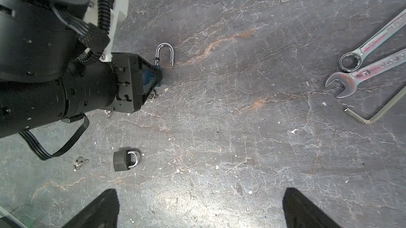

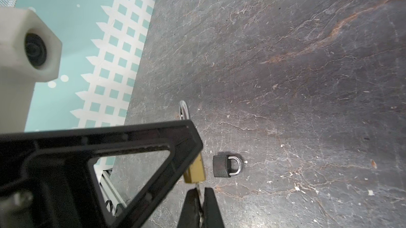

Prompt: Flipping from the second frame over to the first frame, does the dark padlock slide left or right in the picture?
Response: left

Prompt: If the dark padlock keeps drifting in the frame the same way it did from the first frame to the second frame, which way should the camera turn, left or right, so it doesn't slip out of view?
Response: right

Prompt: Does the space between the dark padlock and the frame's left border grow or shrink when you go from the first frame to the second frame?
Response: grow

